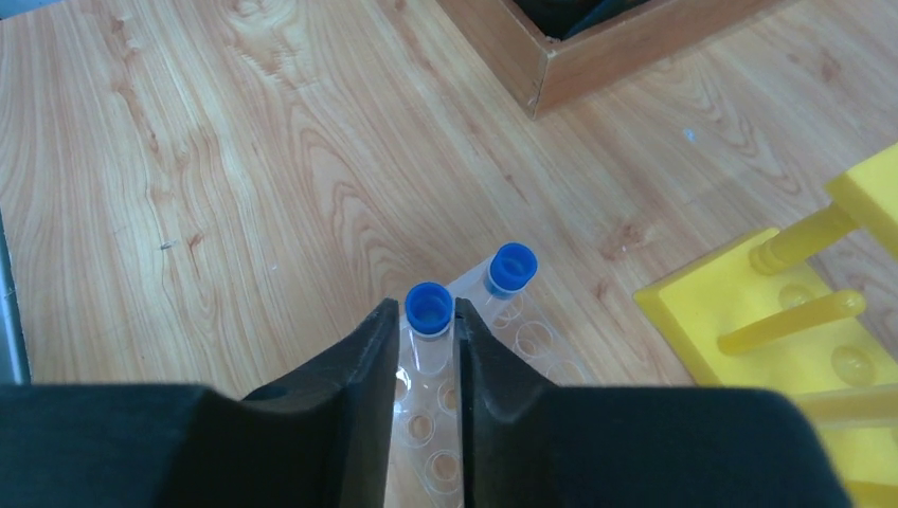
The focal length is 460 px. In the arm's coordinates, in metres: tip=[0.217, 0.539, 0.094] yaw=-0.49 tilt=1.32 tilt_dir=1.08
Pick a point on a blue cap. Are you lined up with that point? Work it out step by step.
Blue cap: pixel (428, 301)
Going straight down, the gripper lands at: (426, 311)
Error right in the picture ~ 0.002 m
Error up in the picture ~ -0.004 m
Picture right, in the arm's axes = (cos(yaw), sin(yaw)) = (cos(-0.49), sin(-0.49)) = (0.882, -0.471)
Picture up, in the arm's axes = (-sin(yaw), cos(yaw)) = (0.471, 0.882)
Move = error right * picture right + error up * picture up = 0.002 * (0.882, -0.471) + (-0.004) * (0.471, 0.882) = (0.000, -0.004) m
Target = tip + move = (0.217, 0.539) + (0.000, -0.004) = (0.217, 0.535) m
Length of the move = sqrt(0.000**2 + (-0.004)**2) = 0.004 m
Lined up (within 0.02 m)? 0.004 < 0.02, so yes
